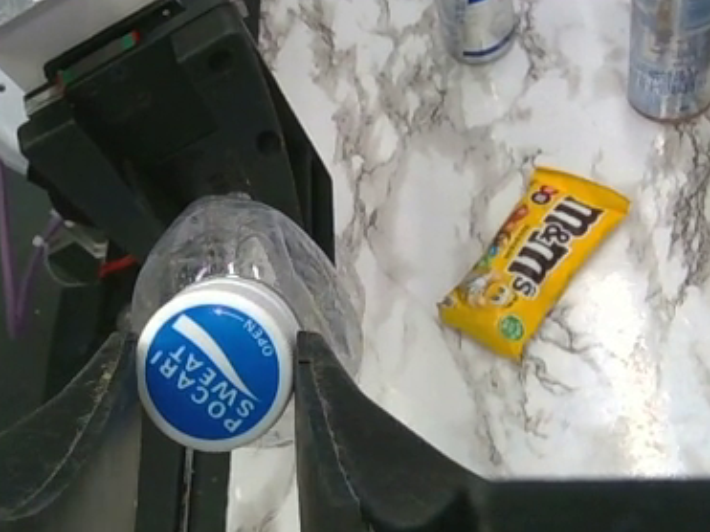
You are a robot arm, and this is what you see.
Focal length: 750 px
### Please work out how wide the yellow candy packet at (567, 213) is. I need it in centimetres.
5.1 centimetres

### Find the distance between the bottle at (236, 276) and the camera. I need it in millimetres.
150 millimetres

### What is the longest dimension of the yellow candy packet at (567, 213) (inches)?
5.1 inches

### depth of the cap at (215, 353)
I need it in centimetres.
13.3 centimetres

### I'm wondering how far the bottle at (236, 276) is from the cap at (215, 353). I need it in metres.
0.022 metres

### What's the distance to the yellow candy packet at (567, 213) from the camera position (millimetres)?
472 millimetres

